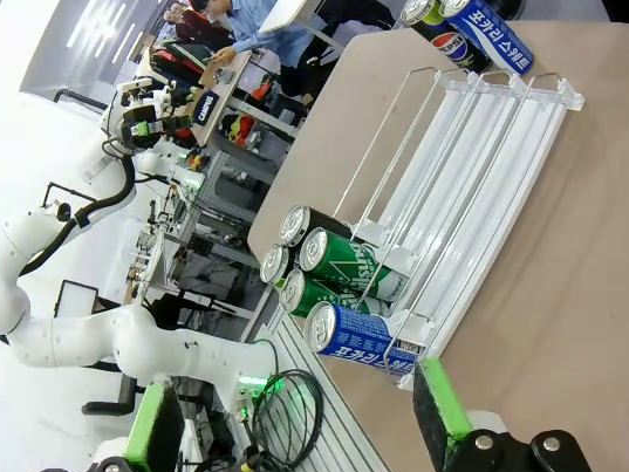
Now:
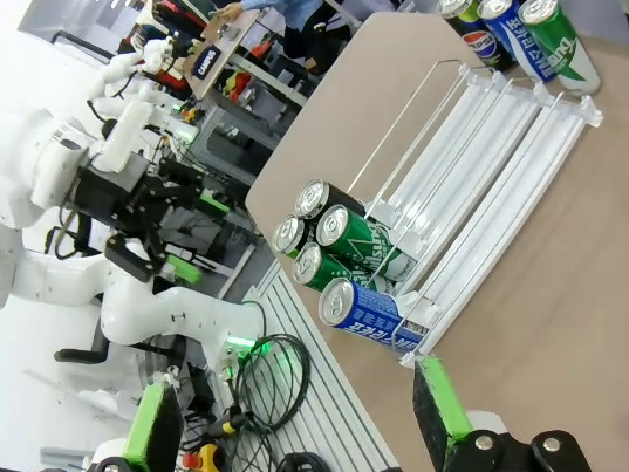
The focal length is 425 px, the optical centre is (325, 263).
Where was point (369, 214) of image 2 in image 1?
[355, 235]
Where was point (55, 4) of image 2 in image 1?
[55, 62]
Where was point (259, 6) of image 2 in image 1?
[251, 47]
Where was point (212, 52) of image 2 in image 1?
[210, 97]
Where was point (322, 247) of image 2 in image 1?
[305, 273]
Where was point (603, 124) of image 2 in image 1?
[585, 107]
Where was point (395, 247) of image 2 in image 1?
[381, 265]
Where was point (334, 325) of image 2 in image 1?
[319, 351]
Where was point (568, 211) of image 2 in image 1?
[559, 203]
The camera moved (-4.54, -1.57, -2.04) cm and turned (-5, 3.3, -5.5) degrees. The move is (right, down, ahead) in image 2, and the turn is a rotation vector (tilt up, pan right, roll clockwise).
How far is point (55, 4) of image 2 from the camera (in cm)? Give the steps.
Match in image 1: (55, 62)
Lens distortion: too large to triangulate
Depth by eye ≈ 330.9 cm
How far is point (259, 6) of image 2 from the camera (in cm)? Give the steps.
Match in image 1: (251, 47)
Lens distortion: too large to triangulate
Depth by eye ≈ 205.6 cm
